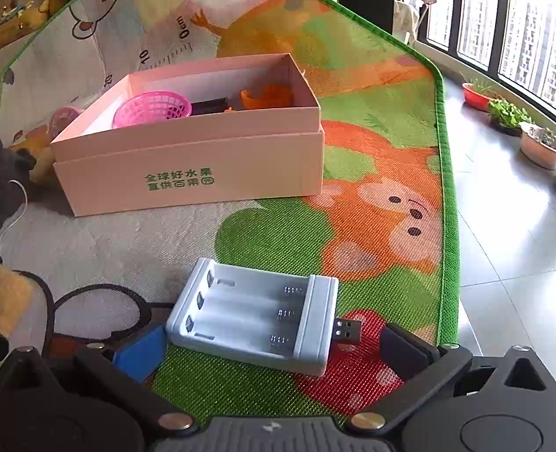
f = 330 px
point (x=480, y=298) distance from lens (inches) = 31.3
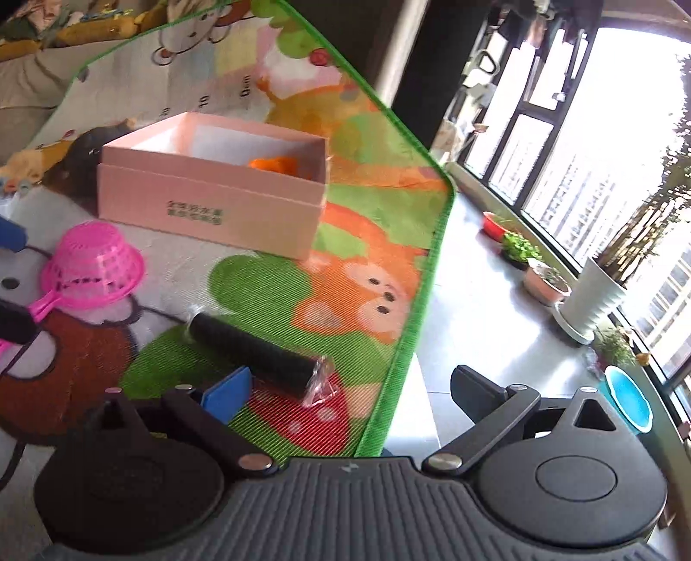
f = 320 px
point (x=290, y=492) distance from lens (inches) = 1.8
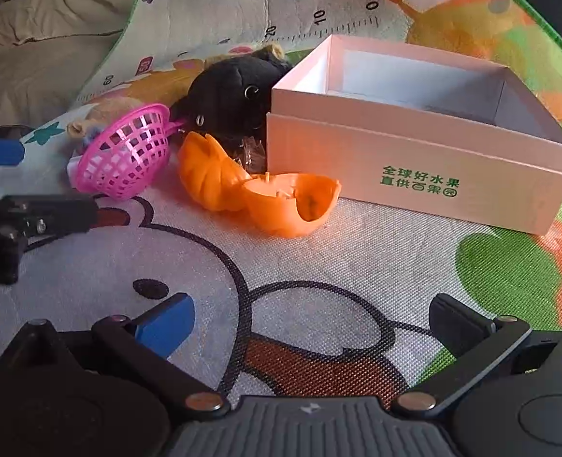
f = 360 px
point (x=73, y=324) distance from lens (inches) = 6.2
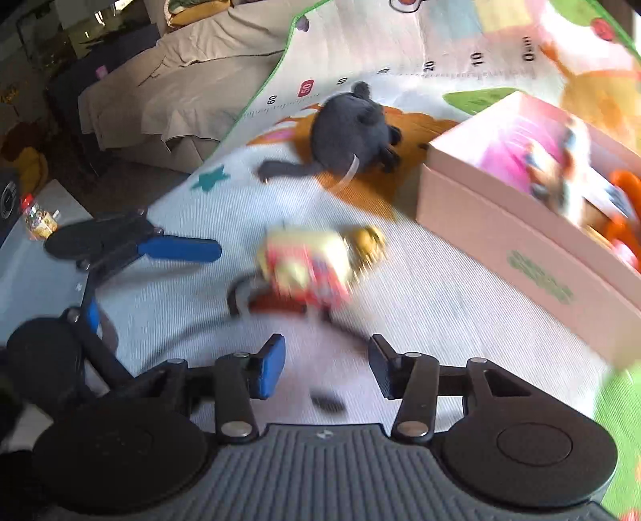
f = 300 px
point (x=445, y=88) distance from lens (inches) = 15.2
